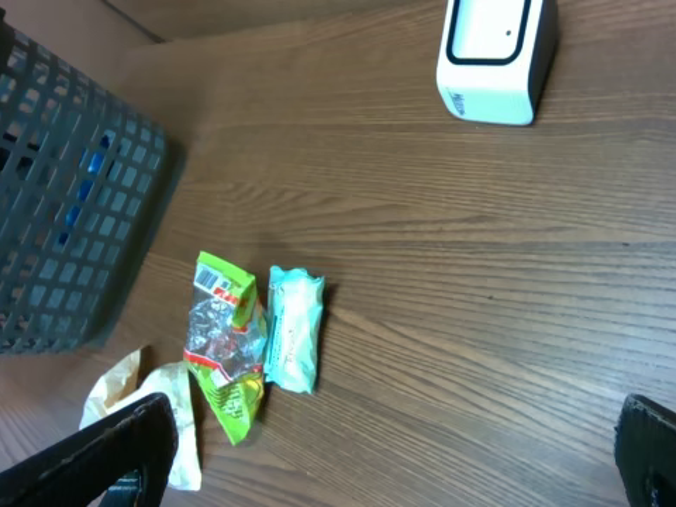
<question>What's the span of the green packet at (226, 317) along its longest direction in m?</question>
<answer>Approximately 0.166 metres</answer>
<question>The grey basket — depth in m?</question>
<answer>Approximately 0.548 metres</answer>
<question>The green packet at (226, 317) — depth in m?</question>
<answer>Approximately 0.472 metres</answer>
<question>Now find how far the grey basket at (61, 171) is from the green packet at (226, 317). Measure in m.</question>
<answer>Approximately 0.292 metres</answer>
